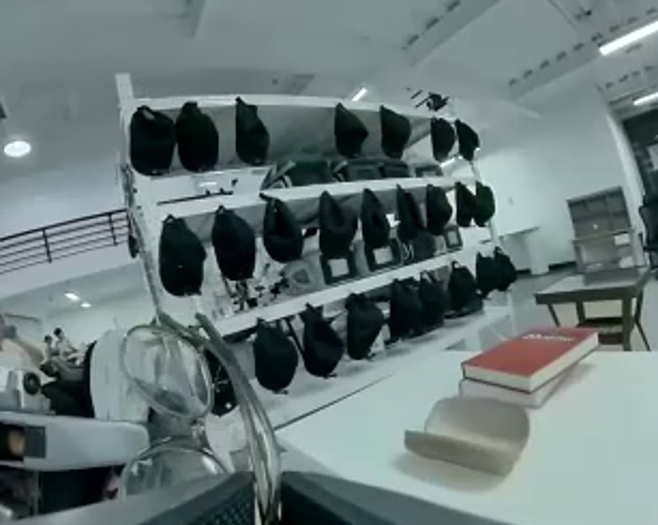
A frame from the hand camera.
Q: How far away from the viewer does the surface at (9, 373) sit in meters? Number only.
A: 0.16
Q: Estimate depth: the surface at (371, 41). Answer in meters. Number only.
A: 2.56
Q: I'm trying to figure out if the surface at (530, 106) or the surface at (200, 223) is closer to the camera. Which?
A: surface at (200, 223)
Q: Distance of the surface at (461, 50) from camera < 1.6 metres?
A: no
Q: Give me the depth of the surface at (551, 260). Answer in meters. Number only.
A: 4.68
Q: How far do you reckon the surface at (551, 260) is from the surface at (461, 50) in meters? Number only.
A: 3.37
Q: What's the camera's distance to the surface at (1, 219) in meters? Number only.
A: 4.33
